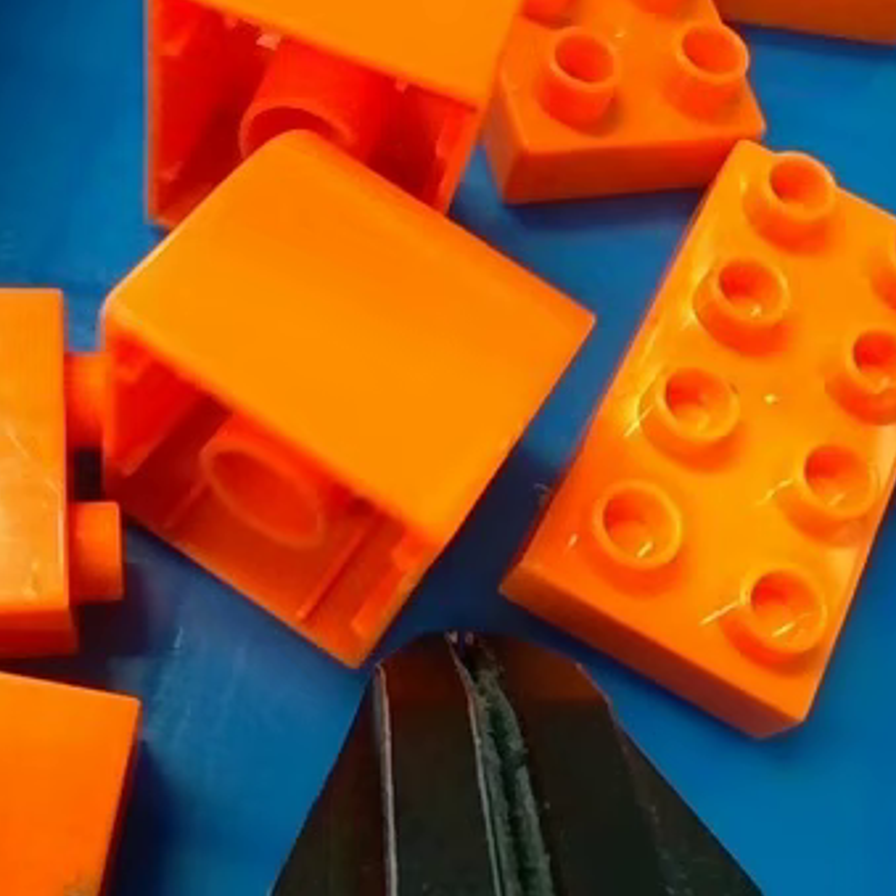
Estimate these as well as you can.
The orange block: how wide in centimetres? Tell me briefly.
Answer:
About 3.3 centimetres.
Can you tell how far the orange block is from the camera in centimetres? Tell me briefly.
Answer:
About 8.2 centimetres.
